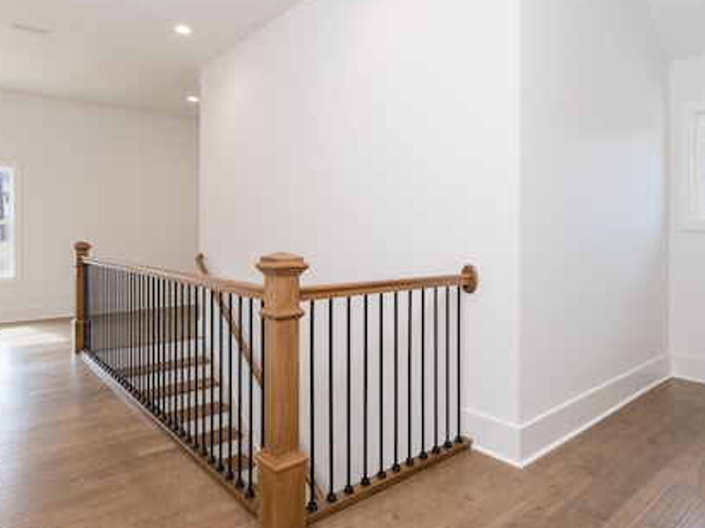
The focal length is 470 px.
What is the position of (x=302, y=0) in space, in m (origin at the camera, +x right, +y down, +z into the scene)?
(-0.40, -2.14, 3.66)

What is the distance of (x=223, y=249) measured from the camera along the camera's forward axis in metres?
4.95

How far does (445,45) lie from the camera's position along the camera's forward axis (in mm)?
2643

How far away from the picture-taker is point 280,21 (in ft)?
12.9

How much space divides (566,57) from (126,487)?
3.23 metres

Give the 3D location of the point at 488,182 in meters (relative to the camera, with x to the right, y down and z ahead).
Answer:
(0.72, -0.44, 2.47)

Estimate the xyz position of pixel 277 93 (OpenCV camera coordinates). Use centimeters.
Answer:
(-67, -152, 405)

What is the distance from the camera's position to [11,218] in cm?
611

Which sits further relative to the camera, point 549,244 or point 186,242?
point 186,242

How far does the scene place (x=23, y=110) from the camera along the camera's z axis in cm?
606

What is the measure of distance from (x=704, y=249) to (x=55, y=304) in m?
7.39

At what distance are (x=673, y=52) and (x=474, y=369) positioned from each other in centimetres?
313

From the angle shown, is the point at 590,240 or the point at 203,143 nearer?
the point at 590,240

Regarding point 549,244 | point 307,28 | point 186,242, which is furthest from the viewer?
point 186,242

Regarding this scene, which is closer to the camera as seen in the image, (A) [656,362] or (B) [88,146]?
(A) [656,362]

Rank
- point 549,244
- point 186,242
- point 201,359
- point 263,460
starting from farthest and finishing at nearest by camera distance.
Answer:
1. point 186,242
2. point 201,359
3. point 549,244
4. point 263,460

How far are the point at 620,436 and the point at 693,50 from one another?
300 centimetres

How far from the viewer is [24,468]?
2.40 metres

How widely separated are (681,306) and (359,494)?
10.5ft

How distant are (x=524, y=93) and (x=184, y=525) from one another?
98.0 inches

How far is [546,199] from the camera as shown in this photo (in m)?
2.51

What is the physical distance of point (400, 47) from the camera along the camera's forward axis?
2.92 meters

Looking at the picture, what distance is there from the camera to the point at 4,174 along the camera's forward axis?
19.9ft
